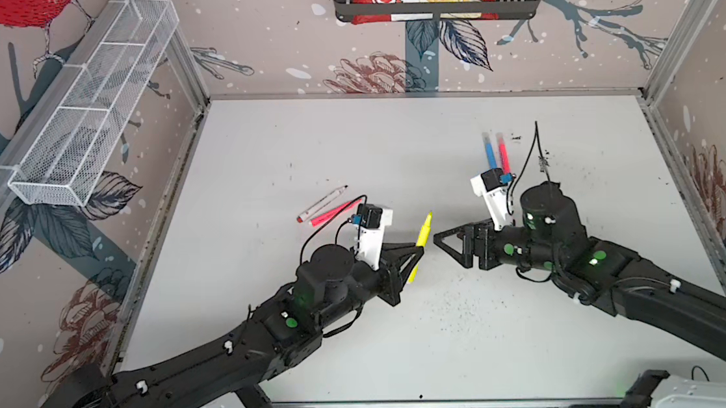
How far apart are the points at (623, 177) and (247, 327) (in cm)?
85.6
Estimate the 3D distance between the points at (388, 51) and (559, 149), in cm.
47.7
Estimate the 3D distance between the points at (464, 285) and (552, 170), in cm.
35.7
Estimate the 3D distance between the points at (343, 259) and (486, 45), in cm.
74.2
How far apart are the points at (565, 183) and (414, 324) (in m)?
0.469
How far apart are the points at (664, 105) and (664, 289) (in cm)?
87.0
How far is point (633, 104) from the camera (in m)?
1.224
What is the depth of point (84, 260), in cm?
83.8
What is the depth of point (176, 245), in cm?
98.0
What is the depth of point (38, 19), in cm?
74.5
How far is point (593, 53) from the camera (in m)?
1.194
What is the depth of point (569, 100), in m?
1.250
